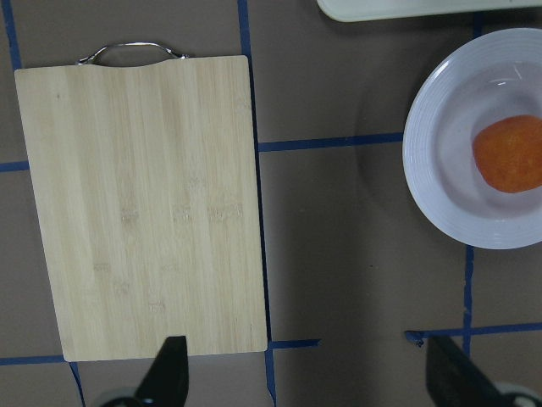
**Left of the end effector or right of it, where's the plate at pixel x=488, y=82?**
right

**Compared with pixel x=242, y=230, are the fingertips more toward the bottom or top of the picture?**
bottom

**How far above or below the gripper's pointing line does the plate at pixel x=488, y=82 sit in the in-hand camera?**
155 mm up

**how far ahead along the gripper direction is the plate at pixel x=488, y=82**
approximately 265 mm

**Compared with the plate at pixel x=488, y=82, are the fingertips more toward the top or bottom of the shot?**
bottom

